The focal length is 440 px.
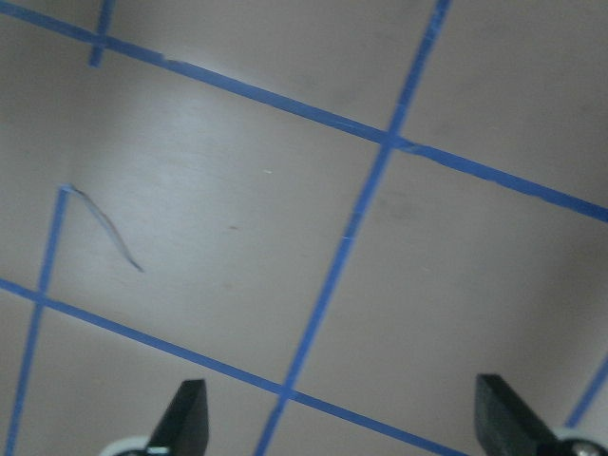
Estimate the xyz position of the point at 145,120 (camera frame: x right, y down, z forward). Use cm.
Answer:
(-13.1, -8.8, 36.1)

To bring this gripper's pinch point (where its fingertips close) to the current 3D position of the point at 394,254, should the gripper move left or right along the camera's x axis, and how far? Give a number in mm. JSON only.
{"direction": "right", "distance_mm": 61}

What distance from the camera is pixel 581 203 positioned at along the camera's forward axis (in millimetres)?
335

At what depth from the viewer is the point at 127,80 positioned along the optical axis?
356mm

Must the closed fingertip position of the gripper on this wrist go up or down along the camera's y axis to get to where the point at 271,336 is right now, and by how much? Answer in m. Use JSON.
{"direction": "down", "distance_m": 0.039}

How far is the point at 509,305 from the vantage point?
360mm

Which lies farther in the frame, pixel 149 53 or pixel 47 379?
pixel 47 379

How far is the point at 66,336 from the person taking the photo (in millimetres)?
418

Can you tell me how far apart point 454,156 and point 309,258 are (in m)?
0.141

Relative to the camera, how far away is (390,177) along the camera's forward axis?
348 millimetres

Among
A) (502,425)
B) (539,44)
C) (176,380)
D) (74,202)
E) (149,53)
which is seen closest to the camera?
(502,425)

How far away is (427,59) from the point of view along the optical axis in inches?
12.81

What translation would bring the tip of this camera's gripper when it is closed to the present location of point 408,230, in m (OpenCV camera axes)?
(0.071, -0.056, 0.196)

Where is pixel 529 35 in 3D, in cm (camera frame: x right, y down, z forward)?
(15.9, -13.7, 31.4)

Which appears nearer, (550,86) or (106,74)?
(550,86)

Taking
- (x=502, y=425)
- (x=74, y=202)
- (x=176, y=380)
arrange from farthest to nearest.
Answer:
(x=176, y=380) > (x=74, y=202) > (x=502, y=425)

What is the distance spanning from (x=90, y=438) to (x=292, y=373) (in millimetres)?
224

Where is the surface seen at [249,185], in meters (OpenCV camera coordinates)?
(-0.047, -0.035, 0.363)

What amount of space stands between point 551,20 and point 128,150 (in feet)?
1.104

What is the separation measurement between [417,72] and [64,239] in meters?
0.331

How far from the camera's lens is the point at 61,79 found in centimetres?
36.2

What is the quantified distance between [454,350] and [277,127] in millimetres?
236

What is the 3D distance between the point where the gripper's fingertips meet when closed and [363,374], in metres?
0.243

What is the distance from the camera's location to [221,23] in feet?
1.106

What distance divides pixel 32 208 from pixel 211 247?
165mm

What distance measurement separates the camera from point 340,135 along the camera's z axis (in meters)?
0.345

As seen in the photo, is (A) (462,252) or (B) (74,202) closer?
(A) (462,252)
